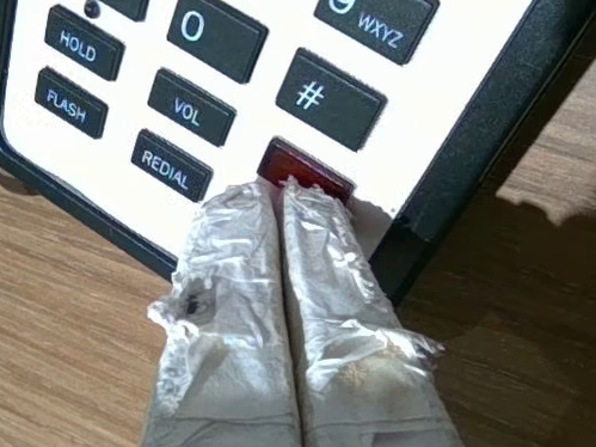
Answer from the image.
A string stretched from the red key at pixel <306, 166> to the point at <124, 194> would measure 3.6 cm.
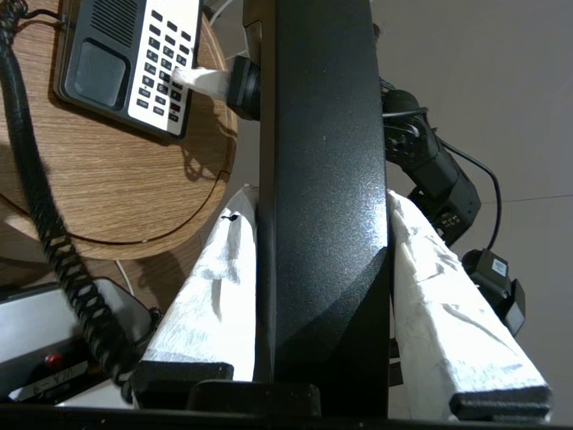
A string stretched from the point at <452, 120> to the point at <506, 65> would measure 14.7 cm.
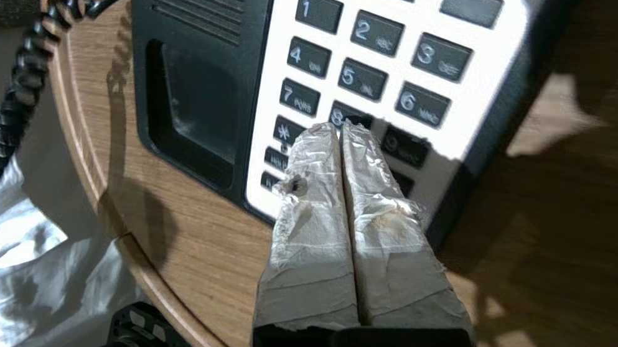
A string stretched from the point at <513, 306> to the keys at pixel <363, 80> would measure 11.1 cm.
